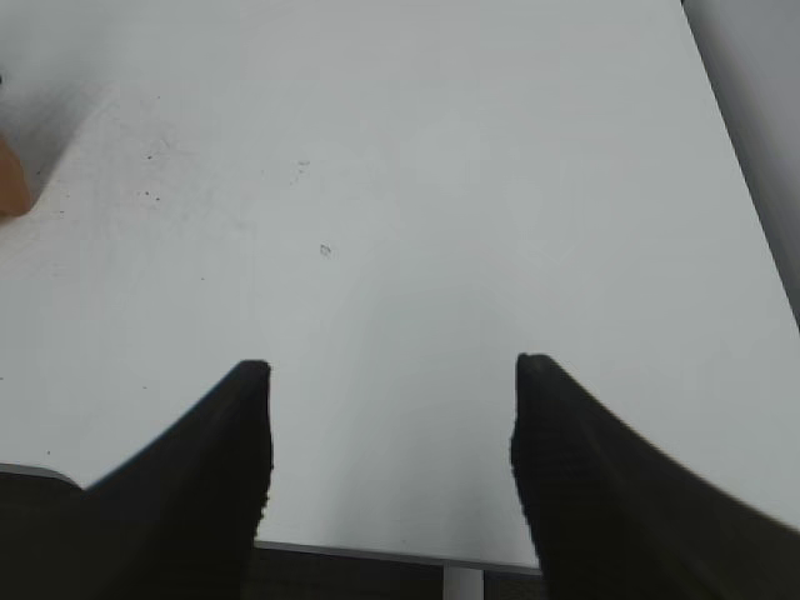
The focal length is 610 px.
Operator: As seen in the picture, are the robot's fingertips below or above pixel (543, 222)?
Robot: below
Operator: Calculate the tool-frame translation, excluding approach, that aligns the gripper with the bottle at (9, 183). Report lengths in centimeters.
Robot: left 23.7, then down 3.3
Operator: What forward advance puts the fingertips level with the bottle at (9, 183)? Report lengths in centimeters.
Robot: 28.4
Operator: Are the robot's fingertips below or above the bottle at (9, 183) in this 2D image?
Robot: below
